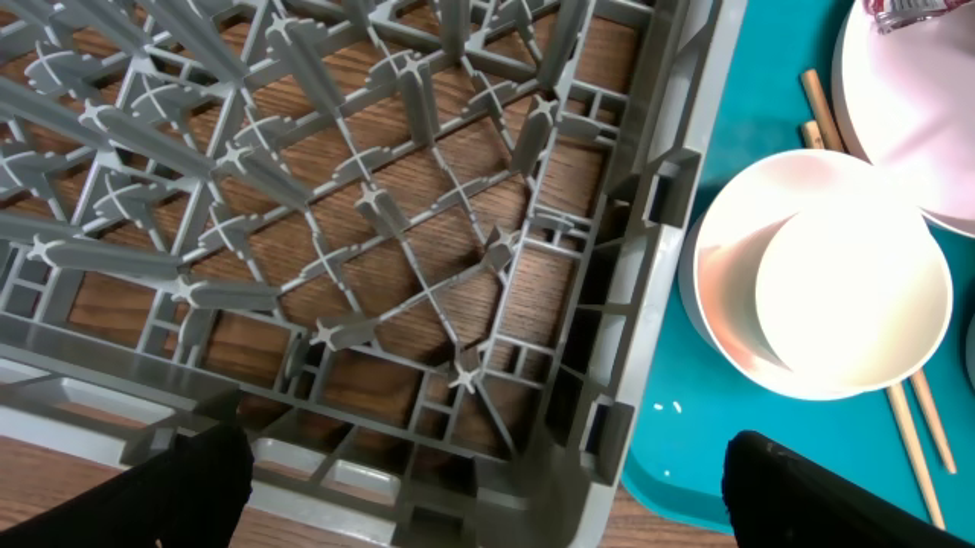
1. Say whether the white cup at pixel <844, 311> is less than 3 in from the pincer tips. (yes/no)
No
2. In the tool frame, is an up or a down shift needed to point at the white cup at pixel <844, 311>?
Down
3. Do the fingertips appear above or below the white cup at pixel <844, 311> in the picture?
Below
